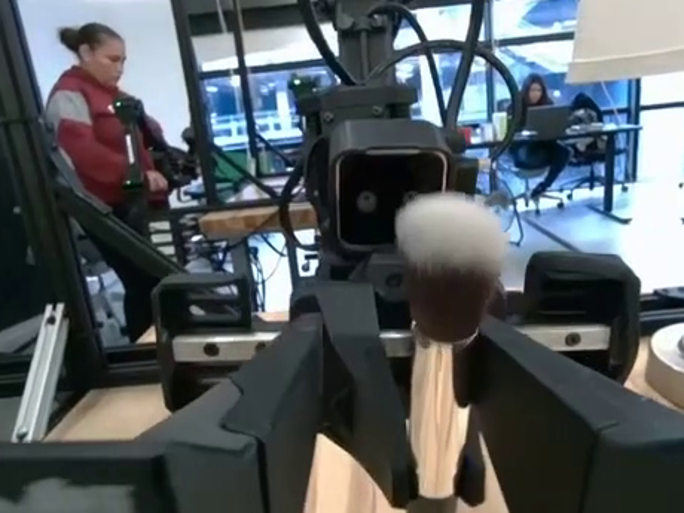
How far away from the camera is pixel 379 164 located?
188mm

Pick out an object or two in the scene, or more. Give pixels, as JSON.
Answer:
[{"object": "person", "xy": [106, 112]}]

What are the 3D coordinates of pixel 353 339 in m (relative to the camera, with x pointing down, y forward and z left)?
(0.026, 0.153, -0.004)

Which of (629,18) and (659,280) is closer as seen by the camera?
(629,18)

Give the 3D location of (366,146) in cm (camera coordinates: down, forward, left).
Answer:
(-4.2, 18.5, -1.0)

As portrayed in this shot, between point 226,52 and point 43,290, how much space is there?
3351 millimetres

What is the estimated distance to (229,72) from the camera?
3.422 metres

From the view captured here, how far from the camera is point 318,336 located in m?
0.094

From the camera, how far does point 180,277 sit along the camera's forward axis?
0.185 metres

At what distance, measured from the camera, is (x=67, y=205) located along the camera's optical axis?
0.508 meters

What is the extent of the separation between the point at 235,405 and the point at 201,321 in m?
0.135

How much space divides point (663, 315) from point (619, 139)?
4.703m

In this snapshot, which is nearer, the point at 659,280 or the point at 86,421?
the point at 86,421

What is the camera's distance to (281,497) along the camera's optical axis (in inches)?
2.72

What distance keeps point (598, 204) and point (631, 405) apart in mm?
5059

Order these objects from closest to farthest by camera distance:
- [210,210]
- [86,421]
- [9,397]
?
[86,421] < [9,397] < [210,210]

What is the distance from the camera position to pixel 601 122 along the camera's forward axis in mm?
4385

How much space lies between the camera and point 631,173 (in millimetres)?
4548
